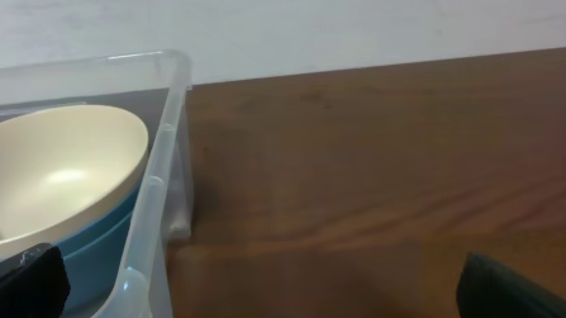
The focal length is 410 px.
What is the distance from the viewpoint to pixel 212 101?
1.790 feet

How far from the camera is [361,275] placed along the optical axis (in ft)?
0.987

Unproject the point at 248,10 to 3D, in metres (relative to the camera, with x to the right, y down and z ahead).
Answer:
(-0.046, -0.198, 0.537)

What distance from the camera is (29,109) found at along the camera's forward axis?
1.133 ft

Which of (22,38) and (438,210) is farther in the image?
(22,38)

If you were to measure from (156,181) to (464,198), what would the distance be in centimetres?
27.6

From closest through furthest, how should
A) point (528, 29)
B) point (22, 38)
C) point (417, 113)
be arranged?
point (417, 113), point (22, 38), point (528, 29)

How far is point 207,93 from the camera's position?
0.570 metres

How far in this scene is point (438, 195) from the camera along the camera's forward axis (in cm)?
36.3

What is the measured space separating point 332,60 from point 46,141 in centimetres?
39.7

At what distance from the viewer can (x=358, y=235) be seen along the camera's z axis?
333 mm

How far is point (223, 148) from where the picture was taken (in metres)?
0.448

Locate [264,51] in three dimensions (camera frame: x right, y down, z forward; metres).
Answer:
(-0.027, -0.152, 0.571)

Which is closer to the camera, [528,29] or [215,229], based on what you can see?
[215,229]

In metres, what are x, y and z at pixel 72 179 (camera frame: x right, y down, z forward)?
(-0.178, 0.017, 0.338)

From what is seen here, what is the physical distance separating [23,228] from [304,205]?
228mm

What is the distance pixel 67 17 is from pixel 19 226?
1.091 feet

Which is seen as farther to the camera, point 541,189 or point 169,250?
point 541,189

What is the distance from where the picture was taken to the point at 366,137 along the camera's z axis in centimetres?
44.7

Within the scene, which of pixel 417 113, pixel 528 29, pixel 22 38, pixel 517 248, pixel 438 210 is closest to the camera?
pixel 517 248

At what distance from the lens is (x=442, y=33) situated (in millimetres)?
589

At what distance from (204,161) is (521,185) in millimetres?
295

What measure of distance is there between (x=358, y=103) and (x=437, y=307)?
285 mm
